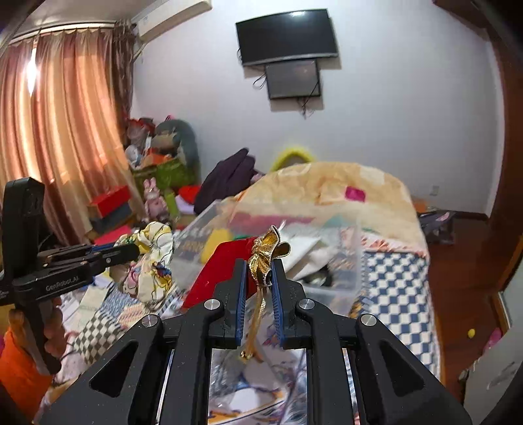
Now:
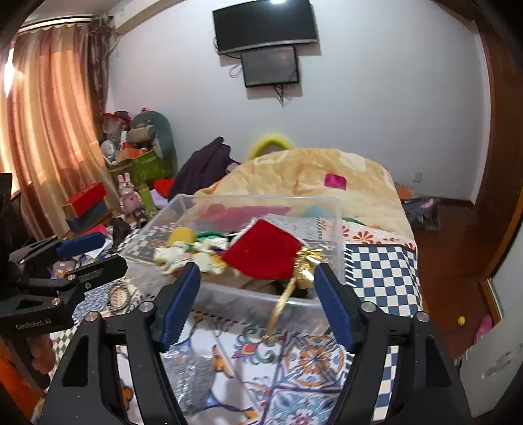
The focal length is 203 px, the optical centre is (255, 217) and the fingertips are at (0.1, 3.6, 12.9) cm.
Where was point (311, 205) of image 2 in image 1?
[333, 215]
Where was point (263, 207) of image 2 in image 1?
[288, 216]
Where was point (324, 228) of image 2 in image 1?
[345, 236]
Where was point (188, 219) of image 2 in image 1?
[220, 223]
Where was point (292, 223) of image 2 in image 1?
[315, 232]
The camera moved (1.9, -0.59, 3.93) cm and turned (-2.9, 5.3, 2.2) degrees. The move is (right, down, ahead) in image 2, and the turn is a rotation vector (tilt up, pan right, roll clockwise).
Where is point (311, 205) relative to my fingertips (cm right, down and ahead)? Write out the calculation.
Same point in image 1: (333, 215)
Lens distortion: small
Corrected for the turn = (333, 215) rotated by (2.9, -5.3, -2.2) degrees = (312, 202)
Parallax in y = 202 − 205 = -3 px, too small to triangulate
Estimated depth ≈ 26.7 cm
Right of the camera ≈ 7.6 cm
Down from the camera ≈ -1.6 cm
From the fingertips = (right, down, depth) − fingertips = (7.6, -1.6, 26.7) − (0.1, 3.6, 12.9) = (7.5, -5.2, 13.8) cm
If I closed now, would that point be between the fingertips? no
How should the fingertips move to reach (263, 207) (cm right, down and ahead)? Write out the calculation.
Same point in image 1: (288, 216)
Lens distortion: small
Corrected for the turn = (288, 216) rotated by (2.9, -5.3, -2.2) degrees = (269, 205)
Parallax in x = 269 − 263 = 6 px, too small to triangulate
Estimated depth ≈ 29.0 cm
Right of the camera = (x − centre x) × depth ÷ focal length = (263 − 255) × 29.0 ÷ 203 = 1.1 cm
Down from the camera = (y − centre y) × depth ÷ focal length = (207 − 217) × 29.0 ÷ 203 = -1.4 cm
From the fingertips = (right, down, depth) − fingertips = (1.1, -1.4, 29.0) − (0.1, 3.6, 12.9) = (1.0, -5.0, 16.1) cm
If I closed now, would that point be between the fingertips? no
